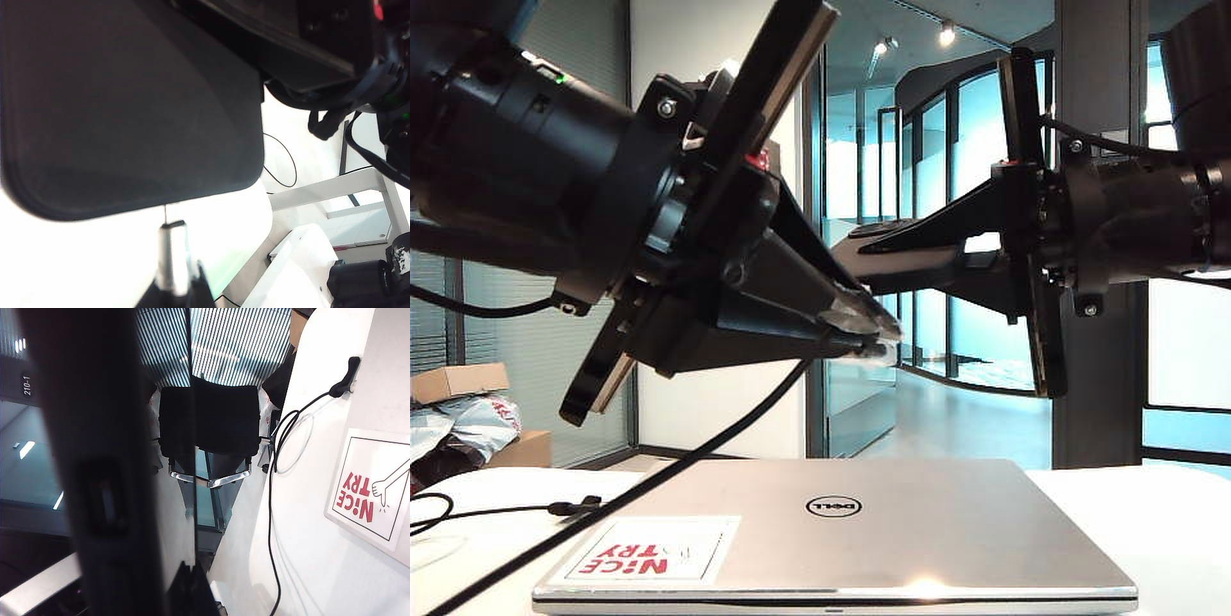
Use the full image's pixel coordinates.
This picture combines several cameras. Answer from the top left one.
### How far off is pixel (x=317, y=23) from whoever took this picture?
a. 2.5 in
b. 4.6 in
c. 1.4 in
b. 4.6 in

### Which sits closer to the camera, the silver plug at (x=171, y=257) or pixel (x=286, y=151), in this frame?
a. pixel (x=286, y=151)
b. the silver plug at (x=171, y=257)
b. the silver plug at (x=171, y=257)

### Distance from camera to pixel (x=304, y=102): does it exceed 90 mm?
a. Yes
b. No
a. Yes

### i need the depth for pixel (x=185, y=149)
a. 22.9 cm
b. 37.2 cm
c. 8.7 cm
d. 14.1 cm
c. 8.7 cm

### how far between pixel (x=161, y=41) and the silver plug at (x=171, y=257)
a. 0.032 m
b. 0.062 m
b. 0.062 m

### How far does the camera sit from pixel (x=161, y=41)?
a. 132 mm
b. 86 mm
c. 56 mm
b. 86 mm

